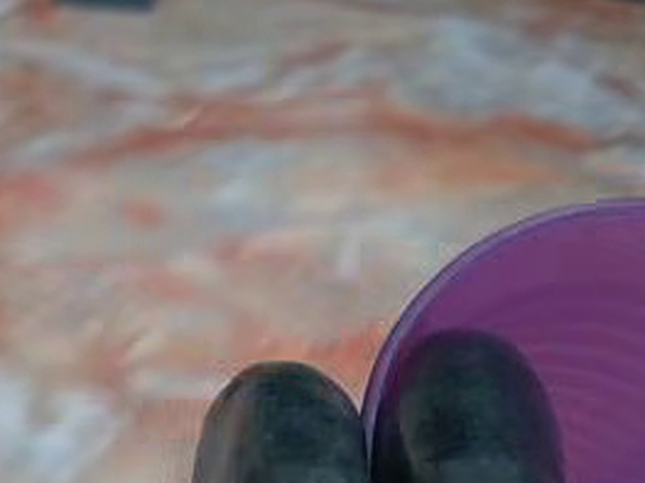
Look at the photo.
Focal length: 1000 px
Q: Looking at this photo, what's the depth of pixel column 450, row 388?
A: 9.2 cm
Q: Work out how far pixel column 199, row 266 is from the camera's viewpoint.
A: 39.7 cm
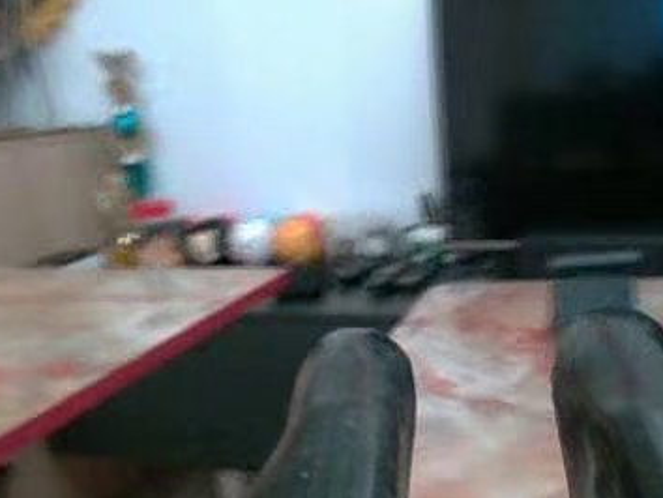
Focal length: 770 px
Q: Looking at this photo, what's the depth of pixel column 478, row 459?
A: 43.6 cm
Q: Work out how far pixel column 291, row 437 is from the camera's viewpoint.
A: 7.8 cm
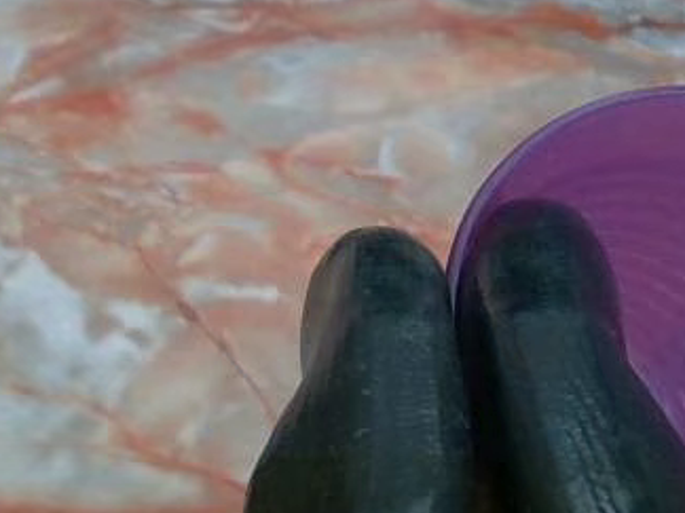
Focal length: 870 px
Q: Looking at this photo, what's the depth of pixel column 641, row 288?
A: 14.0 cm
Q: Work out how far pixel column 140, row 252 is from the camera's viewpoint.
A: 33.3 cm
